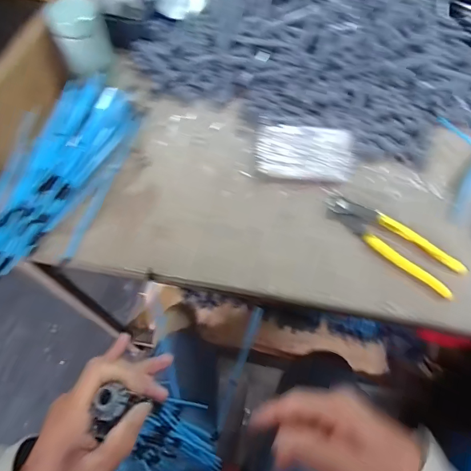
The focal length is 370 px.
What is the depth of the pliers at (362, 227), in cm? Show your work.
Edges: (327, 208), (451, 291)
True size across the view ≈ 18.2 cm
Size in pixels = √((451 - 327)² + (291 - 208)²) = 149 px
Distance from the camera = focal length · true size / size in pixels = 370 · 18.2 / 149 = 45.2 cm
